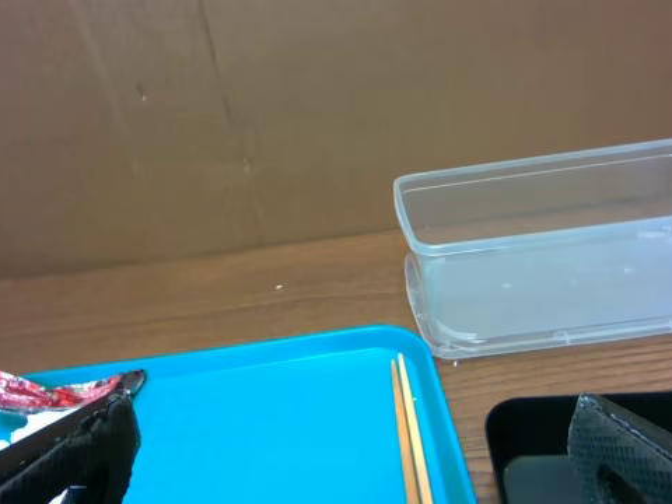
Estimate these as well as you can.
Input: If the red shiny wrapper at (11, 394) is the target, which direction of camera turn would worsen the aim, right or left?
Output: Right.
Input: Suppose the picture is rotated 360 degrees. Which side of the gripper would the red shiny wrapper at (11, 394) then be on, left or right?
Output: Left.
